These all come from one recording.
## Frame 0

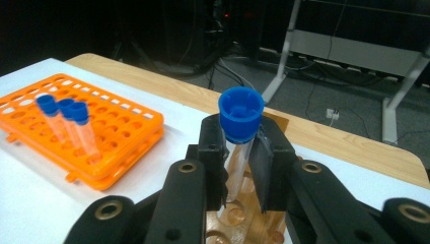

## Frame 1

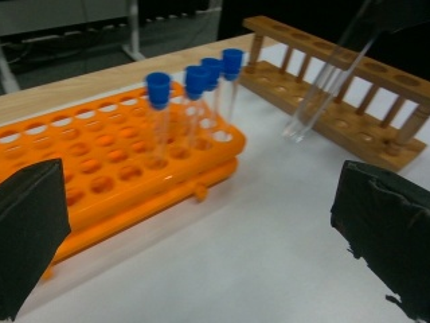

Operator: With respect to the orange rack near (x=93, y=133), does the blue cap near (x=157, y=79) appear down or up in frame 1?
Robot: up
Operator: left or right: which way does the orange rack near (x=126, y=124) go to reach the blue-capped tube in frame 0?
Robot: left
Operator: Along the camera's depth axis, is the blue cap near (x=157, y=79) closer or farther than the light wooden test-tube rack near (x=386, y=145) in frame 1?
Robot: closer
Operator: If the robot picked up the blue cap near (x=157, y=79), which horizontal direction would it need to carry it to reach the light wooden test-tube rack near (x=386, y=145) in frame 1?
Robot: right
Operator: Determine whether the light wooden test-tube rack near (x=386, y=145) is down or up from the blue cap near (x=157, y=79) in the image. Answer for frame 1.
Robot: down
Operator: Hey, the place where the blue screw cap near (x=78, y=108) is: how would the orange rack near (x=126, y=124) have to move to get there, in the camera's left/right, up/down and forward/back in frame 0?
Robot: 1.1cm to the left, 1.7cm up, 8.8cm back
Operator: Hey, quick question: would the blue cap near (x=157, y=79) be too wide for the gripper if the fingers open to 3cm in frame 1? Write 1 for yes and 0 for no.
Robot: 0
